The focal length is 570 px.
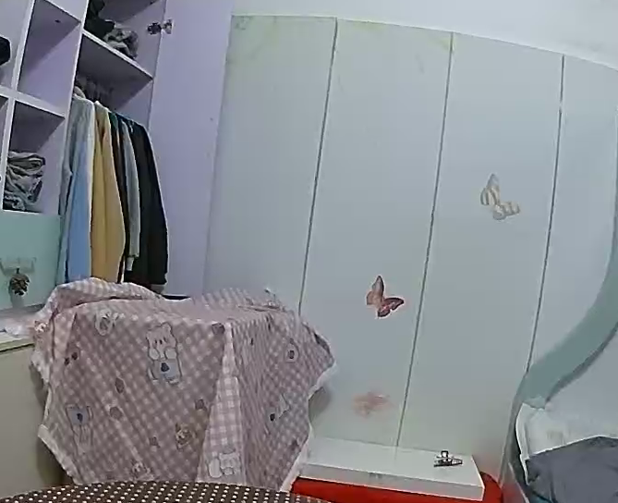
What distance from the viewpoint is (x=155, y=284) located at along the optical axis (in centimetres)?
176.8

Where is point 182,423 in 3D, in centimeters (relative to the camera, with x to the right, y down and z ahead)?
(-27.7, 36.6, 117.8)

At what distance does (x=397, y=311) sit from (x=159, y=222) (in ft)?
2.686

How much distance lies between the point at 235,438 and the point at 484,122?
51.72 inches

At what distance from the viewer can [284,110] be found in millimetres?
1938

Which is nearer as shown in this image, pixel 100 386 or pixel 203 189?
pixel 100 386

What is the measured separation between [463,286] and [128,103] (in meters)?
1.303

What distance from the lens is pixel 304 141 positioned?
6.306 feet

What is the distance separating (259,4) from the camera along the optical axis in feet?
6.505

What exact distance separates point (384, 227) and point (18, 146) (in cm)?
114.8

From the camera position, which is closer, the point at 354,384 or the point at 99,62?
the point at 99,62

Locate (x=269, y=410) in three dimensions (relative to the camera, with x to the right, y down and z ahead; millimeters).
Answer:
(-106, 420, 1476)

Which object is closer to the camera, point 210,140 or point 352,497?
point 352,497

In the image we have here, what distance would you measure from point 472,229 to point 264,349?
0.829 m

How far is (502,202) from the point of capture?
180.8 centimetres

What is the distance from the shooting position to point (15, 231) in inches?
48.82

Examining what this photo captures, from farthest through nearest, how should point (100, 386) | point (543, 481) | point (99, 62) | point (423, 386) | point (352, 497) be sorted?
point (423, 386), point (99, 62), point (352, 497), point (543, 481), point (100, 386)

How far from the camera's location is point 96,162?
4.896 ft

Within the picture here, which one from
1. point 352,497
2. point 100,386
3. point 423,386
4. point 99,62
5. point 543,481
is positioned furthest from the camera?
point 423,386

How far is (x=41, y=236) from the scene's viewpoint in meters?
1.337

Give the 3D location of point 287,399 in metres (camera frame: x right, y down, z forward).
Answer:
(-0.059, 0.412, 1.557)

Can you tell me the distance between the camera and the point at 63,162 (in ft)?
4.727

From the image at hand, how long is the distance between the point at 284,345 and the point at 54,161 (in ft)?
2.665
